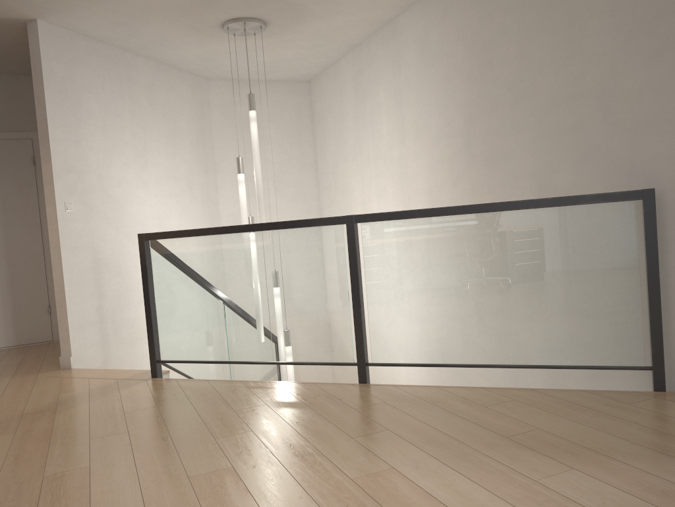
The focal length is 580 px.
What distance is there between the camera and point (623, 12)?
300 cm

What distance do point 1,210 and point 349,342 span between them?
4.19 m

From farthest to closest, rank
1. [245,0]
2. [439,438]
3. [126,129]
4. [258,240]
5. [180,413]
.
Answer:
[126,129], [245,0], [258,240], [180,413], [439,438]

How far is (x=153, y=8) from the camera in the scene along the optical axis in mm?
4445

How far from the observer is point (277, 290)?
3.67 m

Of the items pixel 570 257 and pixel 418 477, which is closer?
pixel 418 477

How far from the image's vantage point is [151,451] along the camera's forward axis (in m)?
2.64

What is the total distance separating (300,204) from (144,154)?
2061mm

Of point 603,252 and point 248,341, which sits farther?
point 248,341

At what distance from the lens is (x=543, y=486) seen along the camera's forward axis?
200cm

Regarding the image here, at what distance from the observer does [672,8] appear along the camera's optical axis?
275 cm

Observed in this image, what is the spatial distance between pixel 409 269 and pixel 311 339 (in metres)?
0.77

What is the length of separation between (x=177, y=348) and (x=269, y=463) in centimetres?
180

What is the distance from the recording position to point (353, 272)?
3444 mm

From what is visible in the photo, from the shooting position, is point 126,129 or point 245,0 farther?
point 126,129

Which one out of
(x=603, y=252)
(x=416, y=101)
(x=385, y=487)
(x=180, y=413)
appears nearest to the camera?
(x=385, y=487)

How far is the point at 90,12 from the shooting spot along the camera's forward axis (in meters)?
4.42

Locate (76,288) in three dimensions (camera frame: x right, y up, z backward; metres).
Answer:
(-2.08, -0.28, -4.66)

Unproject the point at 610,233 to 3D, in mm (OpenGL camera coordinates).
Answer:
(1375, 101, -2941)

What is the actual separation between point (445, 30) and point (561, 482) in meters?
3.45

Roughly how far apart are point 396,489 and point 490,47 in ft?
9.97

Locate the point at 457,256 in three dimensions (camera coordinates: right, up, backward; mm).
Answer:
(666, -16, -3235)

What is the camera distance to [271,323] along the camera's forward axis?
146 inches
